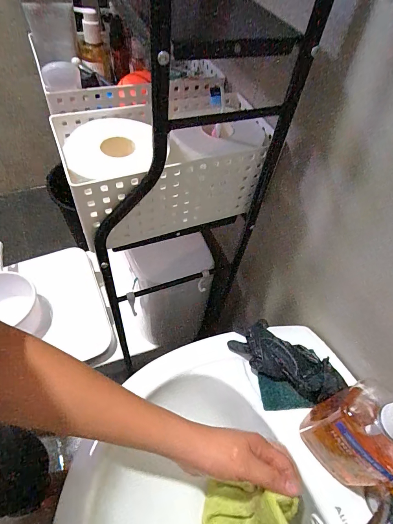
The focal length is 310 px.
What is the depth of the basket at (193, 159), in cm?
45.5
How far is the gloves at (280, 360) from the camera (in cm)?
40.6
